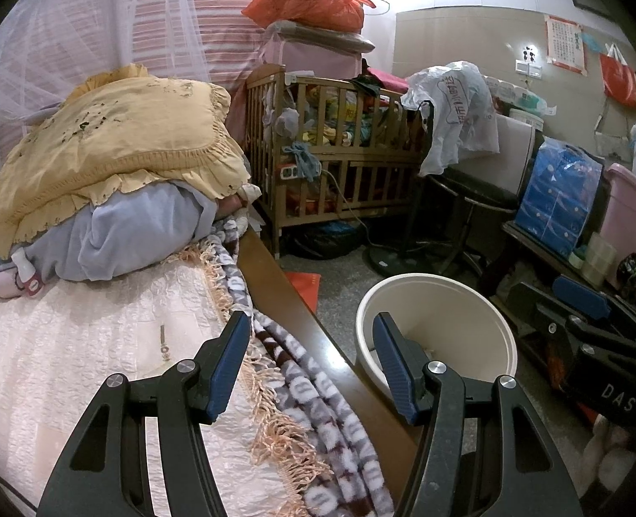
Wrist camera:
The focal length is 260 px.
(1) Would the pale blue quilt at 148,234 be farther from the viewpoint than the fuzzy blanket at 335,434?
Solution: Yep
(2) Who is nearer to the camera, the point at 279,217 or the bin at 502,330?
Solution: The bin at 502,330
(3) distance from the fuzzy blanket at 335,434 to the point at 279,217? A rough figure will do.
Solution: 93 centimeters
